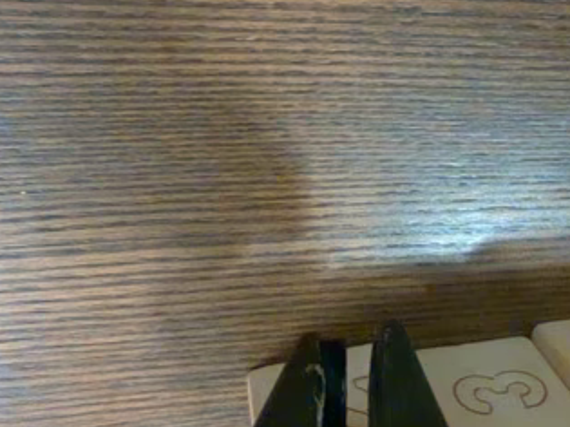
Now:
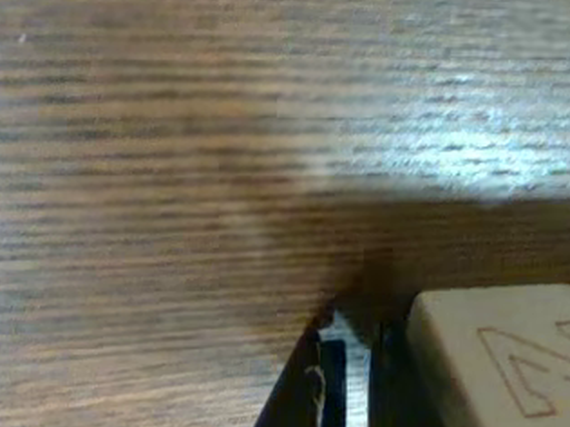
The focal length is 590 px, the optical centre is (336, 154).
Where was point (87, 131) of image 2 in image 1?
[66, 249]
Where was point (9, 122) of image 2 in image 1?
[14, 245]
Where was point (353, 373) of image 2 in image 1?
on the gripper
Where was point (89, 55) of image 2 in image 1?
[66, 200]
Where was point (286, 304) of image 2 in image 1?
[219, 372]
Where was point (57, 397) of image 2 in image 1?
out of view
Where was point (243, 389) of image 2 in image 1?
out of view
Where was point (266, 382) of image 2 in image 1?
out of view
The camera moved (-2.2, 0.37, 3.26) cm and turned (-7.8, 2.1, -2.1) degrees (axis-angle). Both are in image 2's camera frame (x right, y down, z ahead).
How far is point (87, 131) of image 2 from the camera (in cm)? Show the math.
Match in image 1: (66, 249)
Lens distortion: small
Corrected for the turn = (66, 249) rotated by (7.8, -2.1, 2.1) degrees = (41, 158)
Disparity in x = 41 − 87 = -46 px
Pixels from centre = 41 − 336 = -295 px
Depth = (focal length × move right − pixels from centre × move ahead) ÷ disparity = (590 × (-2.2) − (-295) × 3.26) ÷ (-46) = (-1298 − (-961.7)) ÷ (-46) = -336.3 ÷ (-46) = 7.3 cm
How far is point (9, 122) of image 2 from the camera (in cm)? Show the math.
Match in image 1: (14, 245)
Lens distortion: small
Corrected for the turn = (14, 245) rotated by (7.8, -2.1, 2.1) degrees = (-13, 153)
Disparity in y = 153 − 122 = 31 px
Pixels from centre = 153 − 154 = -1 px
Depth = (focal length × move down − pixels from centre × move ahead) ÷ disparity = (590 × 0.37 − (-1) × 3.26) ÷ 31 = (218.3 − (-3.26)) ÷ 31 = 221.56 ÷ 31 = 7.1 cm
